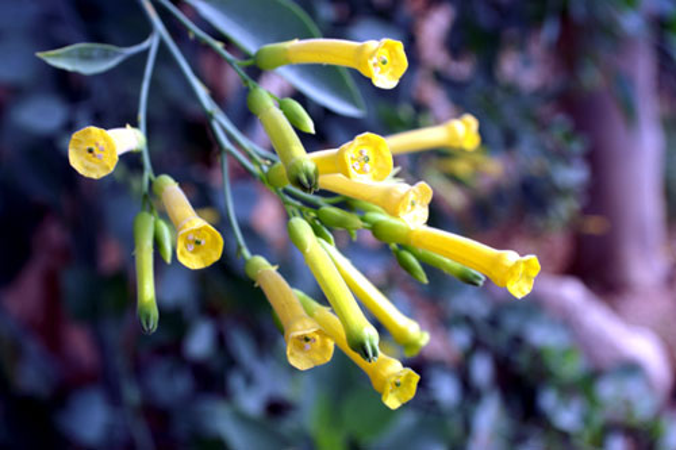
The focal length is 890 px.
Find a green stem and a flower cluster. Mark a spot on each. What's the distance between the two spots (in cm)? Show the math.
Green stem: at (143, 110), depth ≈ 22.3 cm
Flower cluster: at (321, 216), depth ≈ 21.1 cm
Offset in the image plane ≈ 5.2 cm
Depth offset = 22.3 − 21.1 = 1.2 cm
Total distance = √(offset in the image plane² + depth offset²) = √(5.2² + 1.2²) = 5.3 cm
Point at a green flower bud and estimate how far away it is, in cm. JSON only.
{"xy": [145, 272], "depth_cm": 20.4}
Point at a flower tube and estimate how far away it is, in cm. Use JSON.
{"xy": [465, 254], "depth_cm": 20.4}
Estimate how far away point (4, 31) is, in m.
0.312
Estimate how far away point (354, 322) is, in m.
0.186
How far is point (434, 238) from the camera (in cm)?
20.7
